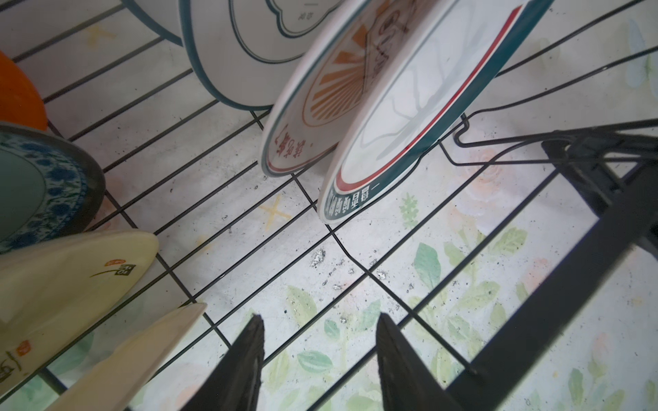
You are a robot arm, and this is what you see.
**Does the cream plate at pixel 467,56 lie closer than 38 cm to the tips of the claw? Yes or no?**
Yes.

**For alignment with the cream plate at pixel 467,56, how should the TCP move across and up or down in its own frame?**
Right: 9.1 cm and up: 9.7 cm.

